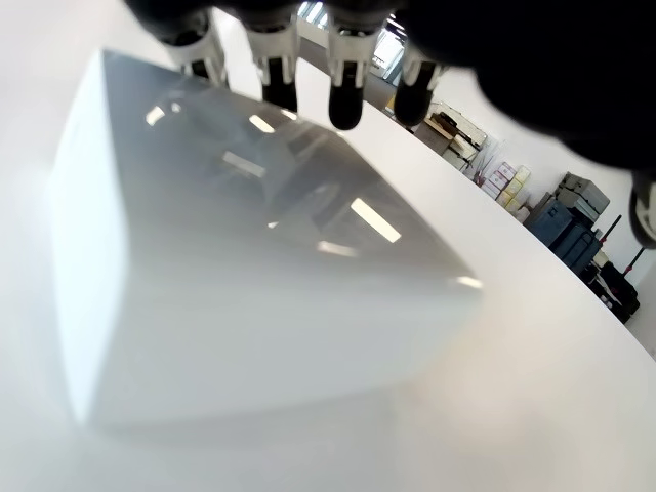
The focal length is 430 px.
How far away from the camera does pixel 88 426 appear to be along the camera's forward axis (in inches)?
2.08

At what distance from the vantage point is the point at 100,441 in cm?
5.2

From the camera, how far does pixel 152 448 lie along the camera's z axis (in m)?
0.056

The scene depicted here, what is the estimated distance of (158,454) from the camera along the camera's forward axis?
5.6 cm
